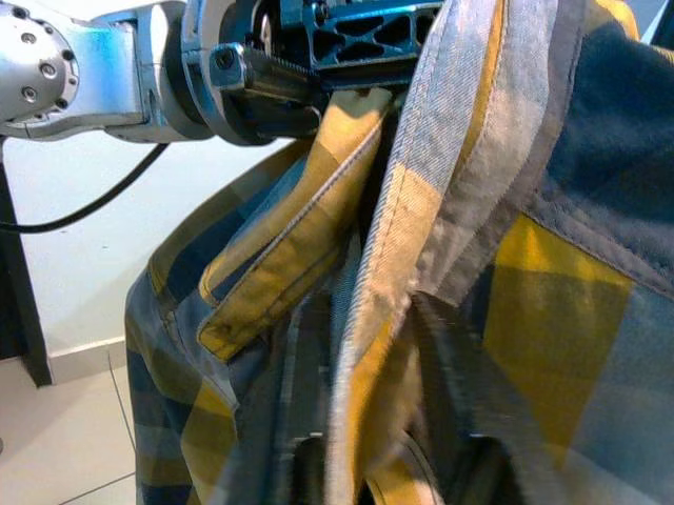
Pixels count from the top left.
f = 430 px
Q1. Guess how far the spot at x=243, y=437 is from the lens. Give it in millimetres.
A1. 67 millimetres

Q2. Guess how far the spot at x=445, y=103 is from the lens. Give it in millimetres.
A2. 92 millimetres

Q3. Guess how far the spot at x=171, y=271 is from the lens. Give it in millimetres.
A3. 208 millimetres

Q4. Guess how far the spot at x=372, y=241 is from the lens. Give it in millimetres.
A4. 85 millimetres

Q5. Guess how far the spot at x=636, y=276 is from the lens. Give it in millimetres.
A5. 105 millimetres

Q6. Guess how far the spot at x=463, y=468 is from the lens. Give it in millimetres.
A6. 68 millimetres

